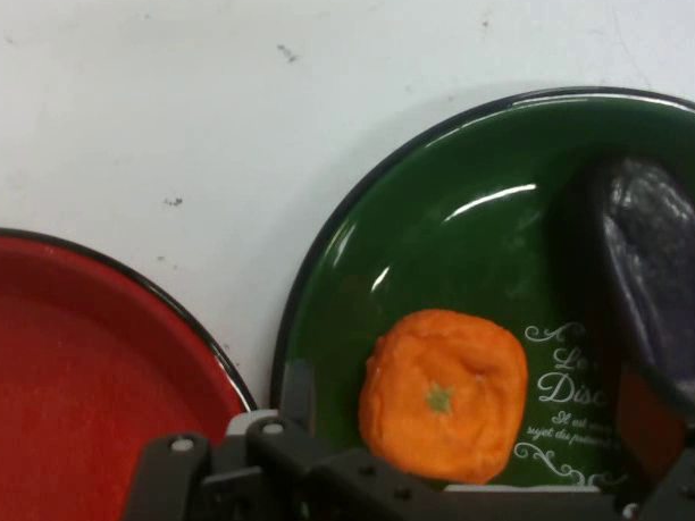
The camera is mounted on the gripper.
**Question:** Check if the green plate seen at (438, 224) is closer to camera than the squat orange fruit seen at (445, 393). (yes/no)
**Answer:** no

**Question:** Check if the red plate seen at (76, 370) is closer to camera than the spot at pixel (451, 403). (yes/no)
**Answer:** no

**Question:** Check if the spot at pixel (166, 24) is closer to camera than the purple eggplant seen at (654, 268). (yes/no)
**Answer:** no

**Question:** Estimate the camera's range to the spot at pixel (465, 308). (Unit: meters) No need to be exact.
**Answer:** 0.27m

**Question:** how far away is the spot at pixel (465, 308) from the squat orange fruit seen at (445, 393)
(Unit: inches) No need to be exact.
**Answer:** 2in

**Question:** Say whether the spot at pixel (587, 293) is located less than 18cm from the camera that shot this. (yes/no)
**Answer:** no

